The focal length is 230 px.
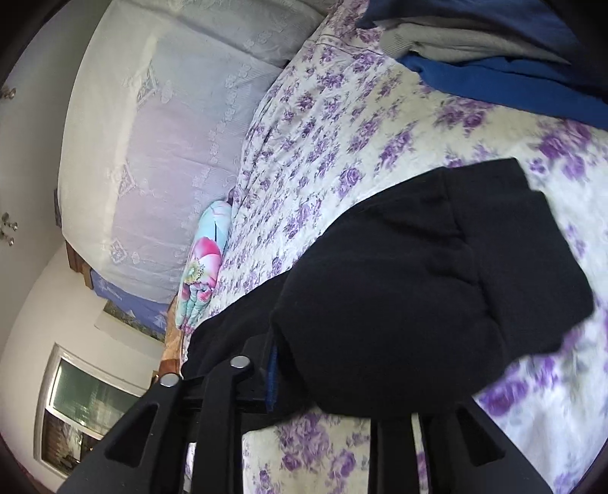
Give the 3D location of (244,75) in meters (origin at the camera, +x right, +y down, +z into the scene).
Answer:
(-0.197, -0.584, 0.554)

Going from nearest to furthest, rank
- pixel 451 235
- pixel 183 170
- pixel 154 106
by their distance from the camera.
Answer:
pixel 451 235 < pixel 154 106 < pixel 183 170

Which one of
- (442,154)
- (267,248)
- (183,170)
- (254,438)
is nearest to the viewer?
(442,154)

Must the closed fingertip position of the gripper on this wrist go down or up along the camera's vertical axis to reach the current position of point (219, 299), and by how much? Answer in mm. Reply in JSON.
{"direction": "down", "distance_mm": 72}

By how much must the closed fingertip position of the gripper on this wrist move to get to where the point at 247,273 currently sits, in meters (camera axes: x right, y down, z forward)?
(-0.125, -0.009, 0.347)

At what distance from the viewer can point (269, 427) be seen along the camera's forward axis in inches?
6.99

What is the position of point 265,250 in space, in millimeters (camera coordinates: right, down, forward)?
(-72, -17, 405)

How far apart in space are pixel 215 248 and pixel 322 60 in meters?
0.672

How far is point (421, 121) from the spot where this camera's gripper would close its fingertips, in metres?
0.196

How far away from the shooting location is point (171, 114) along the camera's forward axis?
0.638m

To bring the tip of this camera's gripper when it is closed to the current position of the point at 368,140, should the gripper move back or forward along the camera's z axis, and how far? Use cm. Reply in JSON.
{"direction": "forward", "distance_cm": 11.8}

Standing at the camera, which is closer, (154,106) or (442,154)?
(442,154)

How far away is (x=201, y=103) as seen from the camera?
0.617 m

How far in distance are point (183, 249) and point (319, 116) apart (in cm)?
91.7

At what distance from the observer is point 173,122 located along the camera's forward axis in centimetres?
66.0

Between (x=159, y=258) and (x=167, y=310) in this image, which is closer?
(x=159, y=258)

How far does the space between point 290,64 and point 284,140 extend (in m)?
0.266

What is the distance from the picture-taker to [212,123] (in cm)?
67.9

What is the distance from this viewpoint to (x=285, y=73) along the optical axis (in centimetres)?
55.5

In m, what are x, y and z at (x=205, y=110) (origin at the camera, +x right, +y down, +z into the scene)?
(-0.353, -0.520, 0.637)

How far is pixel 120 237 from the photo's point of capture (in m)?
0.952

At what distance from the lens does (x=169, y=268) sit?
1138mm

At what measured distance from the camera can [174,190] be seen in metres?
0.858

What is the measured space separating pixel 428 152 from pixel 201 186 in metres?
0.915

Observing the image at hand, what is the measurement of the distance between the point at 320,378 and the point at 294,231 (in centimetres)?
25.9

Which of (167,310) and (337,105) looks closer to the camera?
(337,105)

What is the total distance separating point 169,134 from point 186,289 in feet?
1.953
